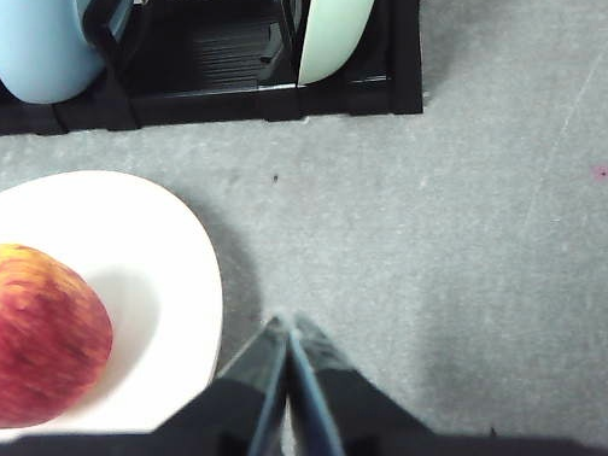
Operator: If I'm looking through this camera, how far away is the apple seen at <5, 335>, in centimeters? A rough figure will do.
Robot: 20 centimeters
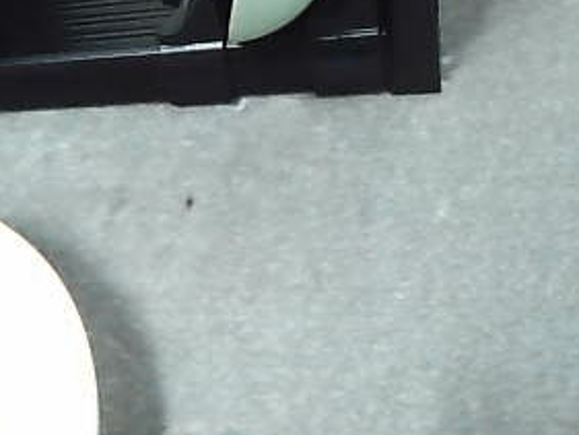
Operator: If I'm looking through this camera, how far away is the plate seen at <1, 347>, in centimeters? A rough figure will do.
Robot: 27 centimeters
